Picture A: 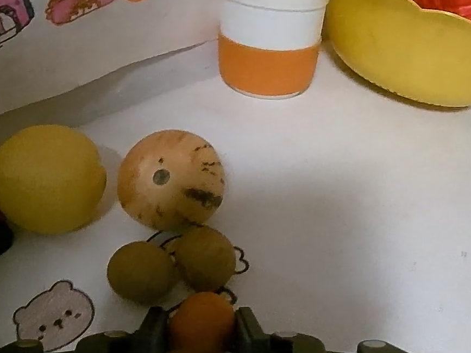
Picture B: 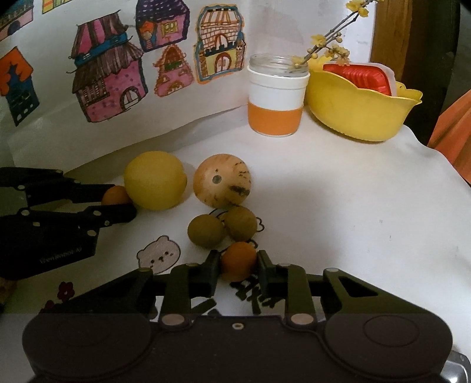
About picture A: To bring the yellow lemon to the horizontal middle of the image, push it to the right.
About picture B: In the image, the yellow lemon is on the left.
